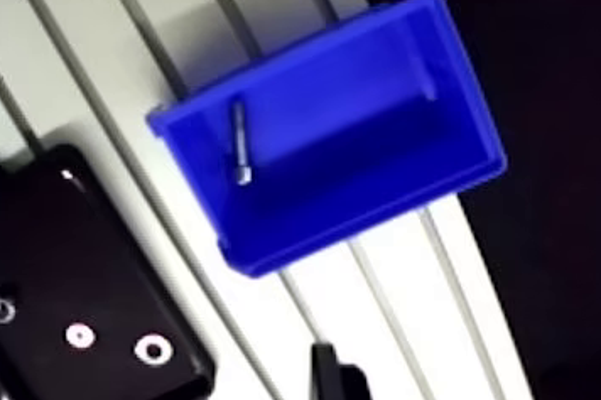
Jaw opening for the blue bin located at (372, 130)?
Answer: Approximately 10.2 centimeters.
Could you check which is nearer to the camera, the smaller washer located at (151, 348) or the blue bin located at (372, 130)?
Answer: The blue bin.
